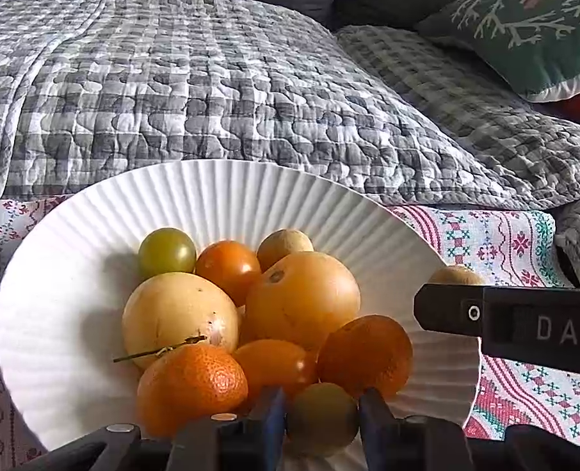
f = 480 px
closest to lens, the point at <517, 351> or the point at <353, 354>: the point at <517, 351>
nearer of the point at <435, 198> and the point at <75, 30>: the point at <435, 198>
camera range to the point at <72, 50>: 35.5 centimeters
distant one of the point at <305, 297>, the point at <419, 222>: the point at <419, 222>
